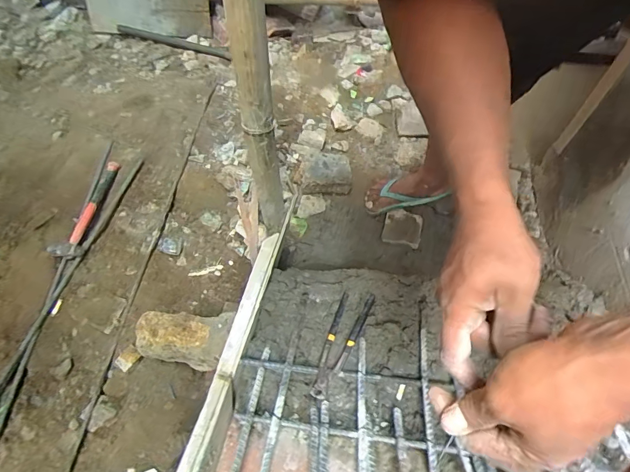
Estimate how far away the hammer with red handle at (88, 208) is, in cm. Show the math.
Edge pixels: (120, 165), (56, 257)
Physical span across the line of sight ≈ 32.1 cm
Span in the image = sqrt((120 - 56)^2 + (257 - 165)^2) = 112 px
Focal length ≈ 390 px
Distance = focal length * physical span / span in the image = 390 * 32.1 / 112 = 111.8 cm
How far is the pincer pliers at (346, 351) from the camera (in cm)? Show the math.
Edge pixels: (372, 293), (314, 398)
Physical span across the line of sight ≈ 23.0 cm
Span in the image = sqrt((372 - 314)^2 + (398 - 293)^2) = 120 px
Distance = focal length * physical span / span in the image = 390 * 23.0 / 120 = 74.8 cm
